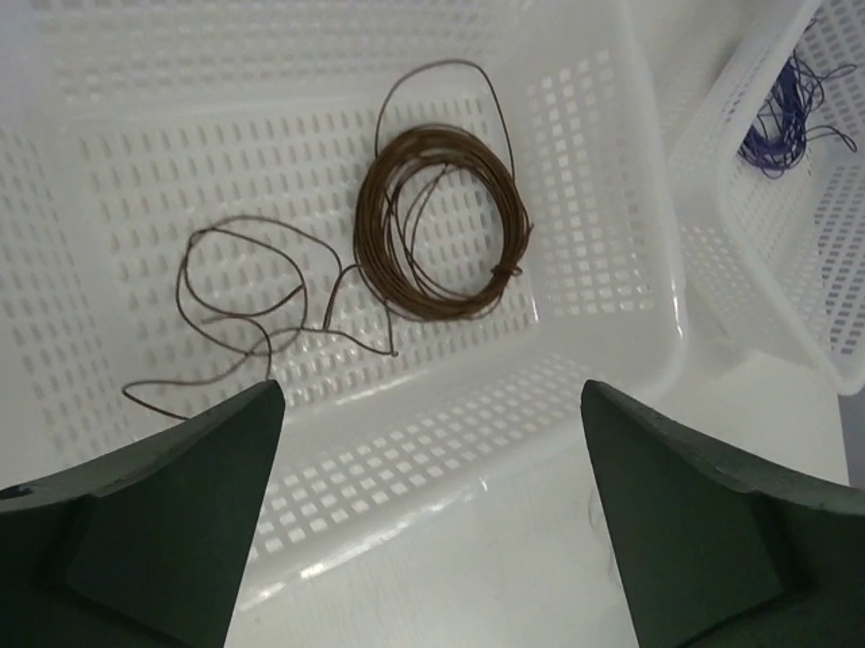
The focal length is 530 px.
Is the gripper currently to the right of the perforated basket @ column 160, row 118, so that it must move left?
Yep.
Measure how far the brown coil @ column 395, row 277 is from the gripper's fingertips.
19.1 centimeters.
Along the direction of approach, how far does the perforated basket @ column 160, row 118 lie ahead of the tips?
18.6 centimeters.
